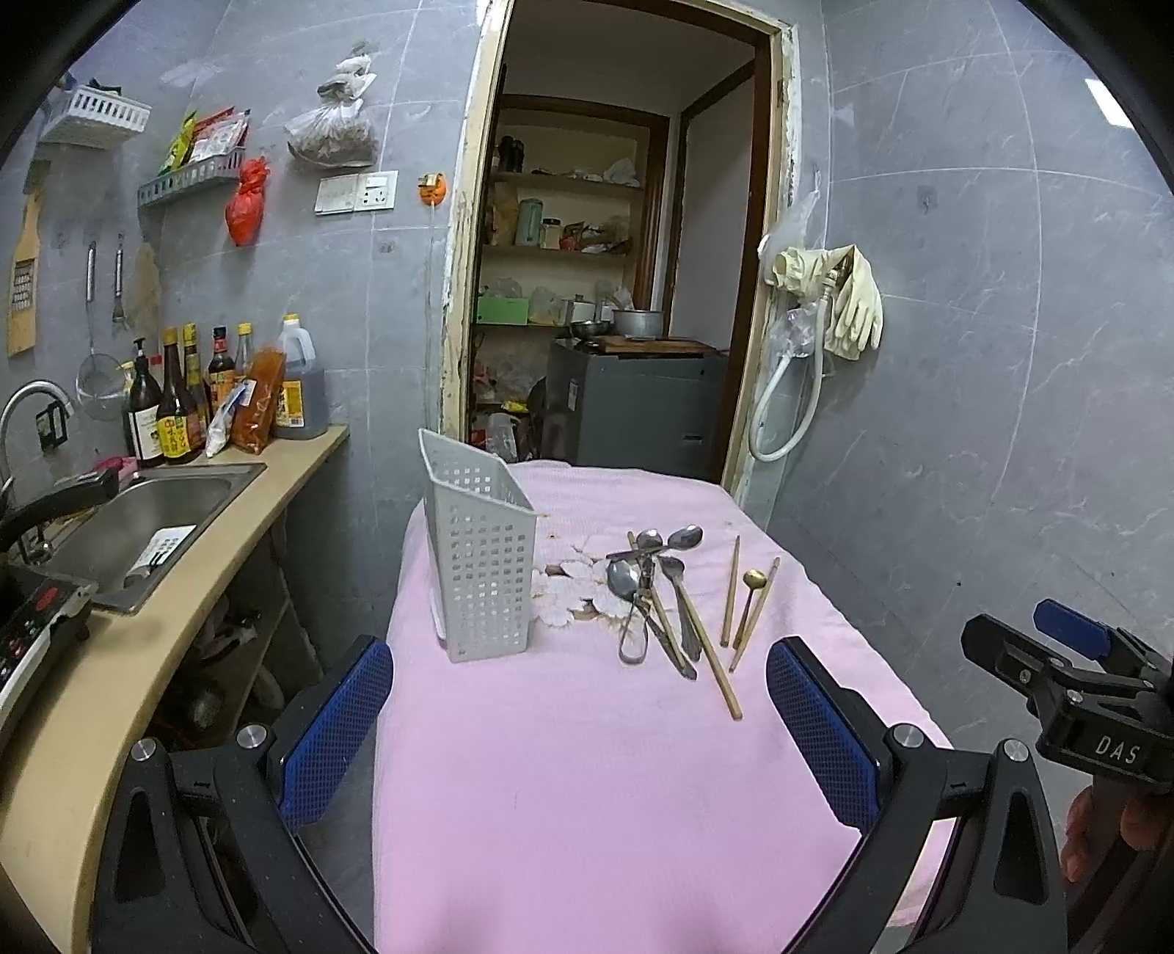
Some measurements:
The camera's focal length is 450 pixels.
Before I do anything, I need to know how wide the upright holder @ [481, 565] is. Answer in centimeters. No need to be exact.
8 centimeters
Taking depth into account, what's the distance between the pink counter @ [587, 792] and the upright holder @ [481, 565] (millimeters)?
179 millimeters
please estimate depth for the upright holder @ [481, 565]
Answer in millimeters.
324 millimeters
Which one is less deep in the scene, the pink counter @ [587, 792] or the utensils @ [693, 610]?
the pink counter
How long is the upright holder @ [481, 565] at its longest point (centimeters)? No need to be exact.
19 centimeters
